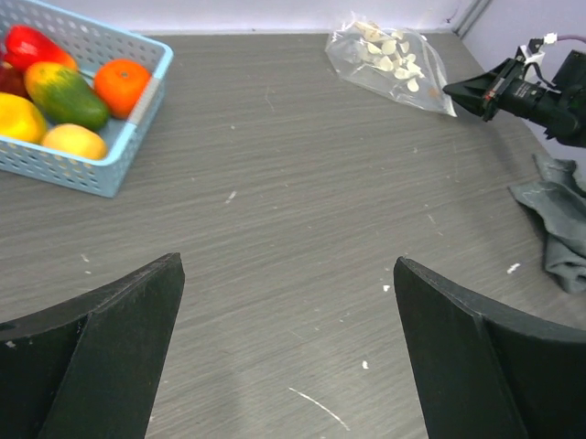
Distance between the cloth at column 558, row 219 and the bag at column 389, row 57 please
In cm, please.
It comes to 42.5 centimetres.

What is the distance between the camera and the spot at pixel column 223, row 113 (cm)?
Roughly 54.6 centimetres.

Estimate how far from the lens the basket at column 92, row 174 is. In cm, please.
It's 38.6 centimetres away.

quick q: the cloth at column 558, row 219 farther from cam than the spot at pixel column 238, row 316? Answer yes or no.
Yes

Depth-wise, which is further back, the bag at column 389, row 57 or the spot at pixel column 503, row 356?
That would be the bag at column 389, row 57.

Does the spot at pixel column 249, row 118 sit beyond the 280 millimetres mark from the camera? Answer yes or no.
Yes

